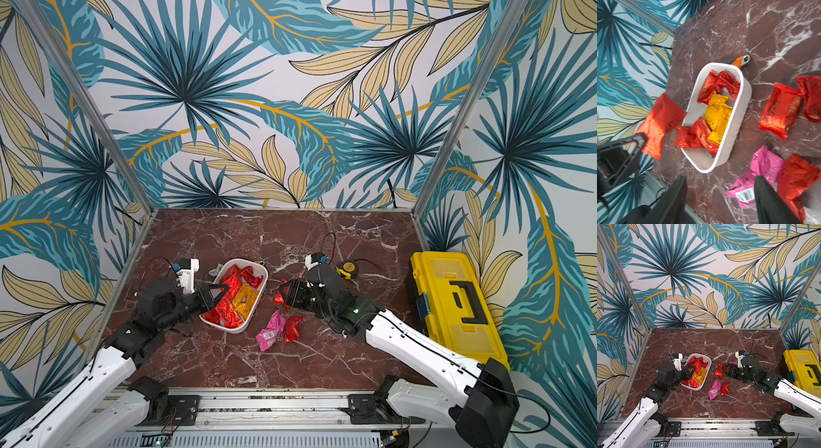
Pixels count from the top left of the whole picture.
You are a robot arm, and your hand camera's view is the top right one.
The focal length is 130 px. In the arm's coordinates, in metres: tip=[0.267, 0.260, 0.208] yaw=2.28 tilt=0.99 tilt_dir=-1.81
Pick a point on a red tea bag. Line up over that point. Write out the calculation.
Red tea bag: pixel (661, 122)
Going straight down, the gripper lands at: (786, 164)
Error right in the image ≈ -0.129 m
Error up in the image ≈ 0.061 m
Image right, in the arm's axes = (cos(yaw), sin(yaw)) = (cos(2.28), sin(2.28)) = (-0.651, 0.759)
Image up, in the arm's axes = (-sin(yaw), cos(yaw)) = (-0.759, -0.651)
Move = error right * image right + error up * image up = -0.129 * (-0.651, 0.759) + 0.061 * (-0.759, -0.651) = (0.038, -0.138) m
Target = tip + move = (0.267, 0.260) + (0.038, -0.138) = (0.305, 0.122) m
Length of the move = sqrt(0.038^2 + (-0.138)^2) = 0.143 m
Already lined up (within 0.02 m)? 0.143 >= 0.02, so no
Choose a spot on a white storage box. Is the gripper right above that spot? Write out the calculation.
White storage box: pixel (745, 100)
Going straight down, the gripper lands at: (786, 164)
Error right in the image ≈ -0.067 m
Error up in the image ≈ 0.123 m
Image right, in the arm's axes = (cos(yaw), sin(yaw)) = (cos(2.28), sin(2.28)) = (-0.651, 0.759)
Image up, in the arm's axes = (-sin(yaw), cos(yaw)) = (-0.759, -0.651)
Move = error right * image right + error up * image up = -0.067 * (-0.651, 0.759) + 0.123 * (-0.759, -0.651) = (-0.050, -0.131) m
Target = tip + move = (0.267, 0.260) + (-0.050, -0.131) = (0.217, 0.129) m
Length of the move = sqrt((-0.050)^2 + (-0.131)^2) = 0.140 m
Lined up (within 0.02 m)? 0.140 >= 0.02, so no
